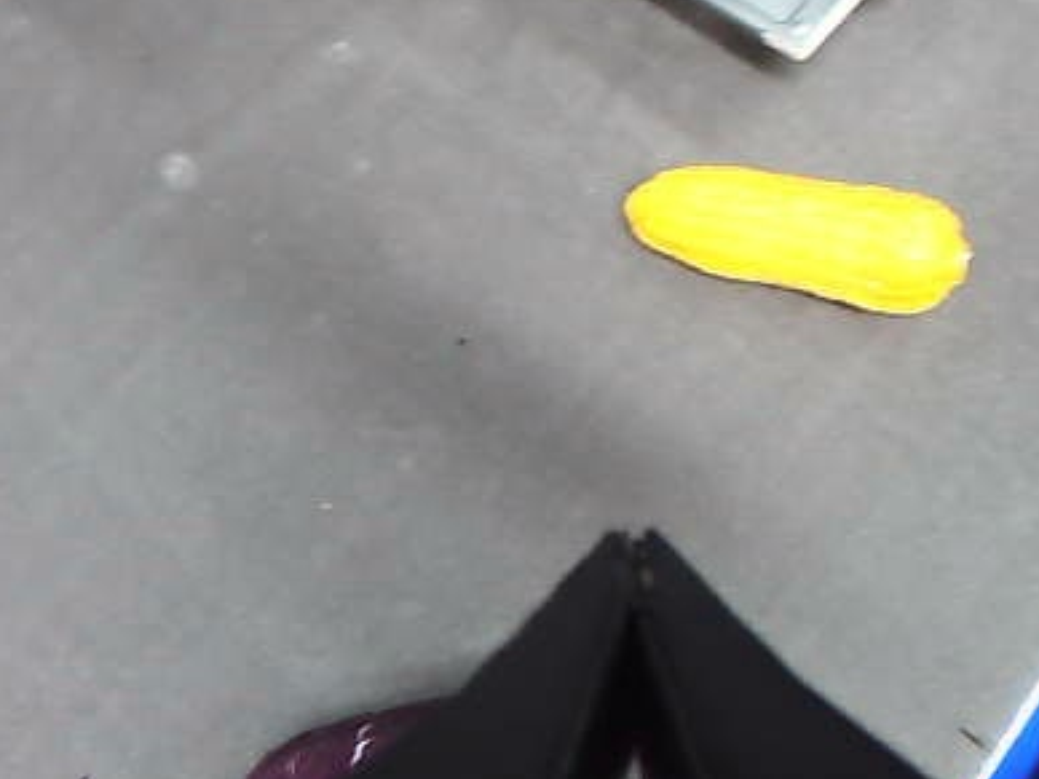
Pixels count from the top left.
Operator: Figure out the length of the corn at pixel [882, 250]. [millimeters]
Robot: approx. 135 mm
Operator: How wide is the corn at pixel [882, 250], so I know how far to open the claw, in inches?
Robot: approx. 1.7 in
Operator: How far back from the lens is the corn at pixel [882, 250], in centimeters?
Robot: approx. 44.2 cm
